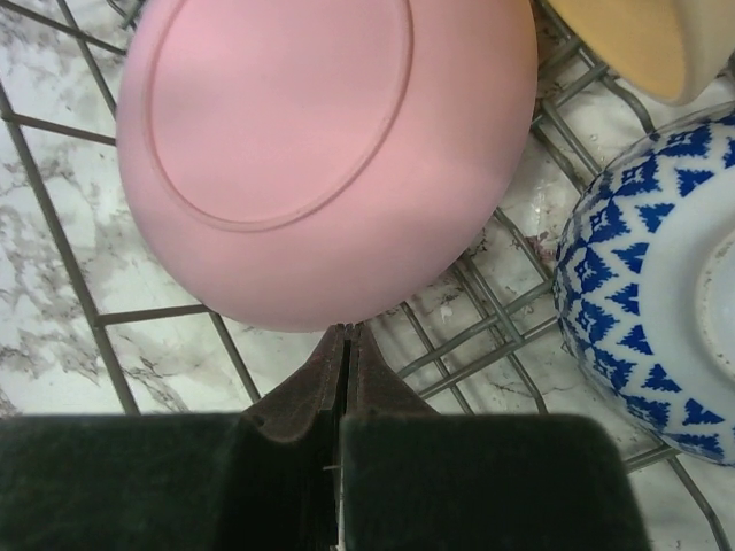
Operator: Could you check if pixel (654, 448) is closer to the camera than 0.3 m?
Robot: Yep
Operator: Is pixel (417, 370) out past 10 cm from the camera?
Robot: Yep
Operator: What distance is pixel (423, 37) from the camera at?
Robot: 15.0 cm
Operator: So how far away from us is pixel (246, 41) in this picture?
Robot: 17.7 cm
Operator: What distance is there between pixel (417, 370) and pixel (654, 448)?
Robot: 9.9 cm
